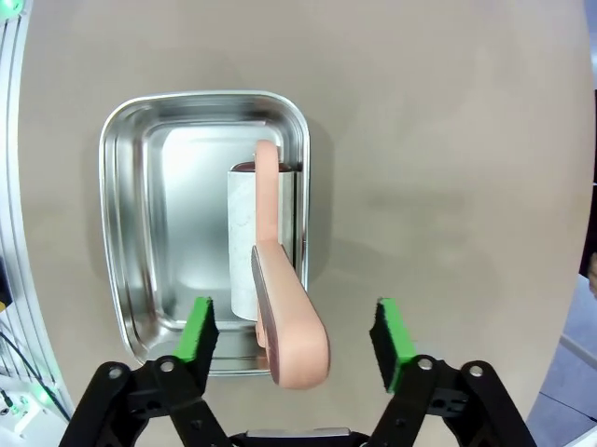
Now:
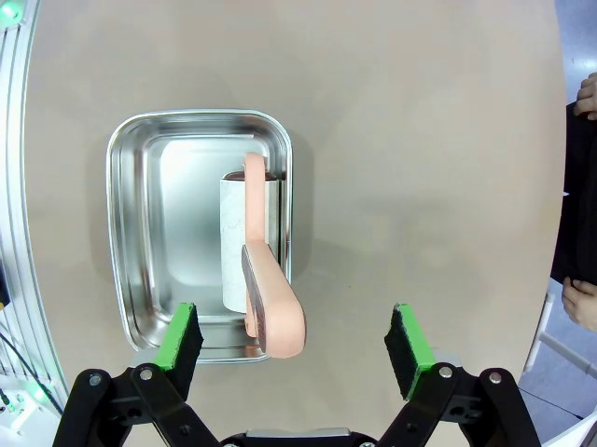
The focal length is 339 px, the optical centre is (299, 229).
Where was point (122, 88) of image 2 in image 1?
[121, 73]
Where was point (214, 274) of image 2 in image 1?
[221, 276]
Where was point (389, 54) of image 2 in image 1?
[412, 35]
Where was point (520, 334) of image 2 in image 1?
[545, 338]
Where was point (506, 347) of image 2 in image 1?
[532, 352]
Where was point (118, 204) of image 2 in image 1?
[113, 198]
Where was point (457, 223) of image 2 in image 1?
[486, 220]
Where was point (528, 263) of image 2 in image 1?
[556, 263]
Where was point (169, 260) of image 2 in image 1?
[172, 261]
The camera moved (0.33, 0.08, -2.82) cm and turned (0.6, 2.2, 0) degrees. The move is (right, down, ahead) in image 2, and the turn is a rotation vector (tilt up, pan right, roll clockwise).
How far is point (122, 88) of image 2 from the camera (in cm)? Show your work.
Same point in image 1: (121, 73)
Lens distortion: too large to triangulate
Estimated depth ≈ 23.9 cm
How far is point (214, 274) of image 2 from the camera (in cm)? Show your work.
Same point in image 1: (221, 276)
Lens distortion: small
Without the rotation = (221, 276) rotated by (-0.6, -2.2, 0) degrees = (207, 280)
Parallax in x = 207 − 214 = -7 px, too small to triangulate
Estimated depth ≈ 28.3 cm
